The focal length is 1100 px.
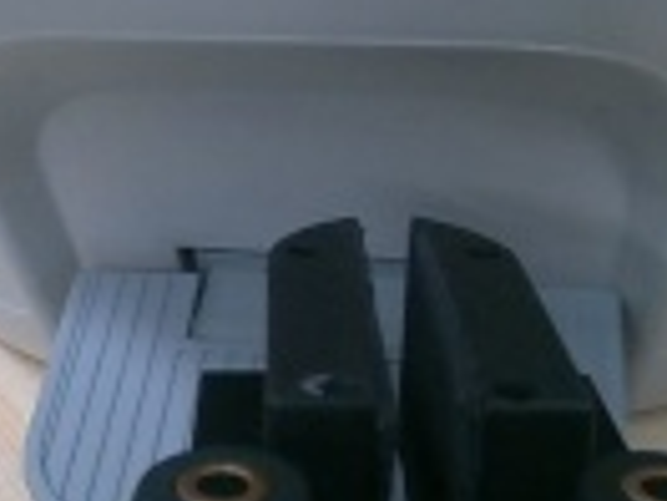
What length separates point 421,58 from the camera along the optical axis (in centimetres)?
9.6

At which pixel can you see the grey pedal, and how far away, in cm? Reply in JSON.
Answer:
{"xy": [123, 402], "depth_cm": 11.1}

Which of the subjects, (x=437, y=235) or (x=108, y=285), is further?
(x=108, y=285)

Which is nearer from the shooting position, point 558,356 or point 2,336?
point 558,356

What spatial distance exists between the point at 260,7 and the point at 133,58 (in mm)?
17

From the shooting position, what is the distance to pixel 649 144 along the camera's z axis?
0.350 ft

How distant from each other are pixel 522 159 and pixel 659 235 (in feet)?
0.06

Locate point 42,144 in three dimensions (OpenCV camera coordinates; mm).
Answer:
(-33, -12, 122)

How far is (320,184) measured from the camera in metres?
0.12

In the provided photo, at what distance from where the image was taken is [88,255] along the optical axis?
0.14m

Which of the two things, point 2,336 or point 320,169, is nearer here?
point 320,169

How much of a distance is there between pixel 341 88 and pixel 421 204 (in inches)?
0.55

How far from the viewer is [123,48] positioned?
0.10 meters

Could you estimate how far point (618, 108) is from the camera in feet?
0.34

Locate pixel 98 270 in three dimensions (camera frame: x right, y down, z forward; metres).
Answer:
(-0.029, 0.002, 0.135)

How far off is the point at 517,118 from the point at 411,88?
12mm

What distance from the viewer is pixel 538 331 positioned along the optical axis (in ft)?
0.27

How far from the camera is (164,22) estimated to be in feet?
0.31
